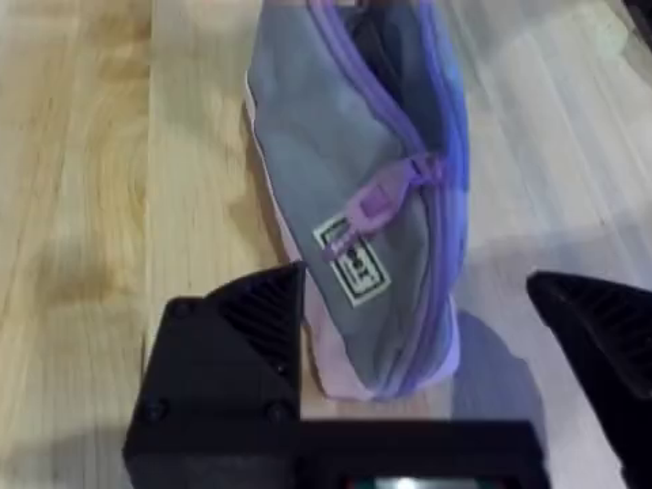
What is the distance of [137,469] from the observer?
0.111m

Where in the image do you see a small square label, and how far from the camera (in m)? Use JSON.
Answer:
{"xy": [352, 262], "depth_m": 0.209}

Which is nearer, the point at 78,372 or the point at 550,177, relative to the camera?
the point at 78,372

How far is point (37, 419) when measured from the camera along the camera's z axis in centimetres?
21.1

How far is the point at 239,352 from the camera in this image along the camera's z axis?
0.136 m

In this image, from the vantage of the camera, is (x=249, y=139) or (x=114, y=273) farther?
(x=249, y=139)

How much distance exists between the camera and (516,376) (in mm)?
258

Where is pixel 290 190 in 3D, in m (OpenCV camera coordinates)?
(-0.017, -0.026, 0.236)

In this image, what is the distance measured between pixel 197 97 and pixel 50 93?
8.8 cm

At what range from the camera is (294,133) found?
240 mm

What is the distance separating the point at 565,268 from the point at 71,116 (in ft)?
1.004

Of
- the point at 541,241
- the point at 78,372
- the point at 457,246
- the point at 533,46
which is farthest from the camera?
the point at 533,46

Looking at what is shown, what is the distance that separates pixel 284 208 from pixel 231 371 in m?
0.119

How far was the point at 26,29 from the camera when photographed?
1.043ft

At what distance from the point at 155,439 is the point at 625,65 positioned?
0.433m

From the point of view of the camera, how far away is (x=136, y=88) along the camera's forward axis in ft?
1.010

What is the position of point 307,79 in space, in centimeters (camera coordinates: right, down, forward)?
(-0.9, -7.8, 23.6)

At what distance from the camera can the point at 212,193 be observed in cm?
28.0
